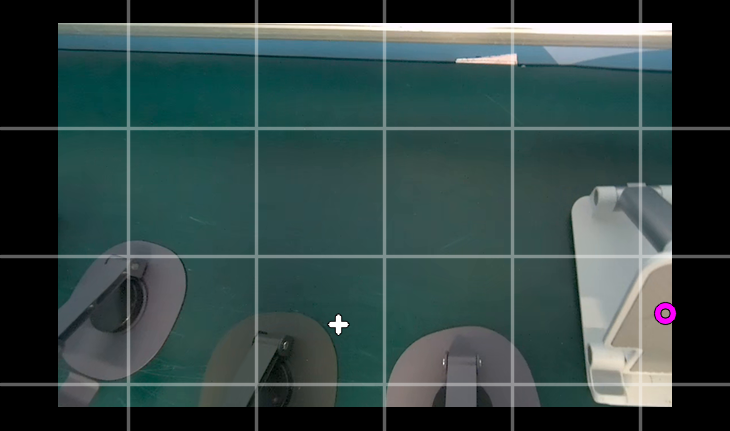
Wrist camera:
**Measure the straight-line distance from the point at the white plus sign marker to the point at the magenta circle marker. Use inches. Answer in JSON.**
{"estimate_in": 6.8}

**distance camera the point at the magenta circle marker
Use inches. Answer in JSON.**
{"estimate_in": 5.1}

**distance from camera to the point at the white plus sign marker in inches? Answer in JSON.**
{"estimate_in": 9.4}

